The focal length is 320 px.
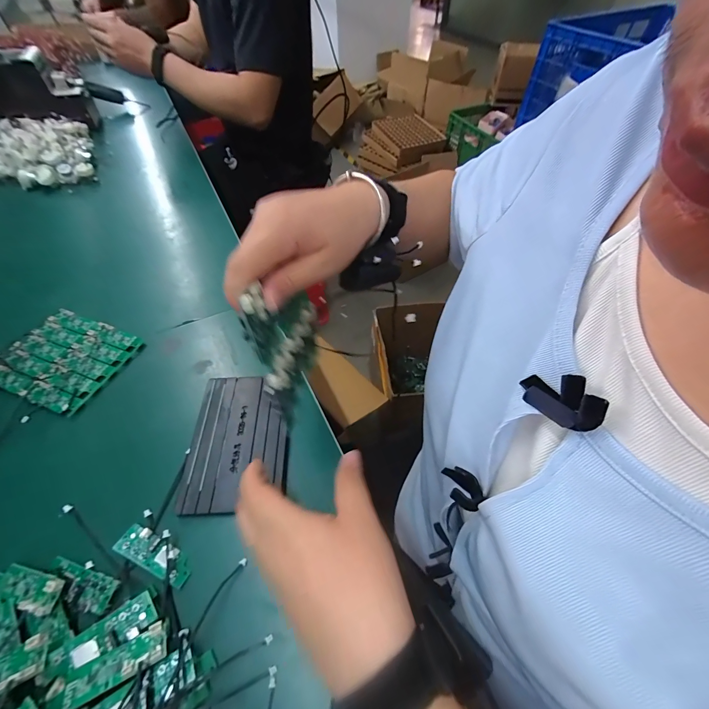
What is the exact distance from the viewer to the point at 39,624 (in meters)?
0.25

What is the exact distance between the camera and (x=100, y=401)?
1.227 ft

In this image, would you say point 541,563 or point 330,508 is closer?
point 541,563

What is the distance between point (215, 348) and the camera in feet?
1.38

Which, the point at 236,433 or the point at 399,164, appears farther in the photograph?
the point at 399,164

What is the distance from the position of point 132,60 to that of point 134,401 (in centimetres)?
77.1

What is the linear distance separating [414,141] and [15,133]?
1.54m

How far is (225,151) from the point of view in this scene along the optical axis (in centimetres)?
90.9

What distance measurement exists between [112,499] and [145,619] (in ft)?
0.57

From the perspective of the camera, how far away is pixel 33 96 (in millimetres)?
744

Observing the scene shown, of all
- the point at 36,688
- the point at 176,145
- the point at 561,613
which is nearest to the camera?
the point at 561,613

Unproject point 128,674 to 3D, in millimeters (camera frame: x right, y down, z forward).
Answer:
(-156, 222, 219)

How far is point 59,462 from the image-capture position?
0.35 m

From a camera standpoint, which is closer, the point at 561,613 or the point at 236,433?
the point at 561,613

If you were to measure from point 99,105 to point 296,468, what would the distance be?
1118 millimetres

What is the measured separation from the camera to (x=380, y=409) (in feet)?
2.61

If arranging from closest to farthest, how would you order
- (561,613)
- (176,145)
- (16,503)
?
(561,613) < (16,503) < (176,145)

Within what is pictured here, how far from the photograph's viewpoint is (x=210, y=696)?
0.23 meters

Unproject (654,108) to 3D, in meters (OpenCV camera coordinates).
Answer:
(0.163, -0.134, 0.172)

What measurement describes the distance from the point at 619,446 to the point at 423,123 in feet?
6.95

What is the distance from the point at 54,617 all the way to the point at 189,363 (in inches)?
9.92

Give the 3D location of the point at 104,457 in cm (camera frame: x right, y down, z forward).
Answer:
(-29.4, 12.2, 37.2)

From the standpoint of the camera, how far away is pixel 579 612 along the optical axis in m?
0.15
